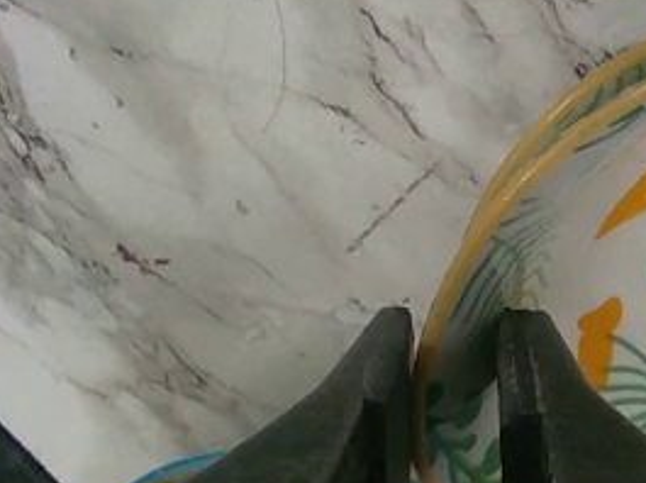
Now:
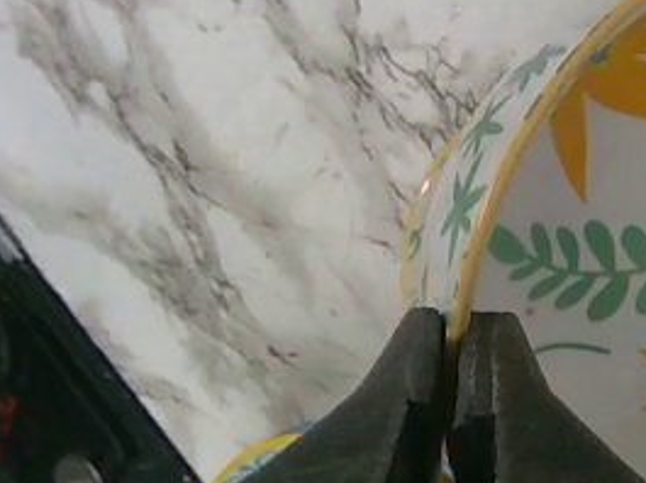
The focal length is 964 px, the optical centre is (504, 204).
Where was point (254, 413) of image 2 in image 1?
[93, 342]
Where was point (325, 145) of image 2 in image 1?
out of view
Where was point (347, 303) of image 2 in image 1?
[266, 197]
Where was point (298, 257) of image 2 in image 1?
[178, 114]
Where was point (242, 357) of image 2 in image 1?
[72, 258]
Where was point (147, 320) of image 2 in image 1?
out of view
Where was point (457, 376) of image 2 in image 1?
on the gripper
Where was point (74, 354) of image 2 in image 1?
out of view
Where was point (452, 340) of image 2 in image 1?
on the gripper
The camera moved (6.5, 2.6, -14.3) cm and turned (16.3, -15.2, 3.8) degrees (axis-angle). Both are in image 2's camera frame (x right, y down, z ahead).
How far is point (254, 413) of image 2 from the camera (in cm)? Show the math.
Same point in image 1: (93, 342)
Lens distortion: small
Corrected for the turn = (93, 342) rotated by (-16.3, 15.2, -3.8) degrees = (369, 641)
Disparity in y = 641 − 413 = 228 px
Pixels from centre = 641 − 204 = 437 px
Depth = (focal length × move down − pixels from centre × move ahead) / disparity = (964 × 2.6 − 437 × (-14.3)) / 228 = (2506.4 − (-6249.1)) / 228 = 8755.5 / 228 = 38.4 cm
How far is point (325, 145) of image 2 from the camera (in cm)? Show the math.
Same point in image 1: out of view, so can't triangulate
Estimated depth ≈ 35.6 cm
